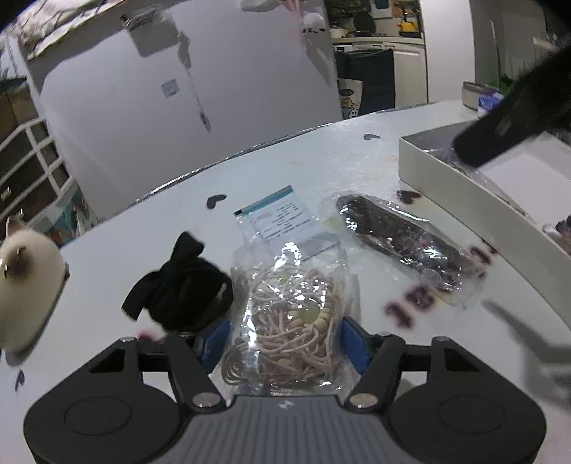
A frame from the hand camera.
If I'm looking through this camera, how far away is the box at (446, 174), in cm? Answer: The camera sees the box at (446, 174) at a depth of 20.1 centimeters.
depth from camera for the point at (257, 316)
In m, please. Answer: The point at (257, 316) appears at a camera distance of 0.147 meters.
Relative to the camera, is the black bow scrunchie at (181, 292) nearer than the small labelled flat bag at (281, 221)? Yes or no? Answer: Yes
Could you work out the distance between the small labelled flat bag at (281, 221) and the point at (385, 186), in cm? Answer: The point at (385, 186) lies at a distance from the small labelled flat bag at (281, 221) of about 12.6 centimeters.
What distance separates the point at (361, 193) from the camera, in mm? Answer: In camera coordinates, the point at (361, 193) has a depth of 271 millimeters.
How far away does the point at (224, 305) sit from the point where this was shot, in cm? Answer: In this image, the depth of the point at (224, 305) is roughly 19.4 centimeters.
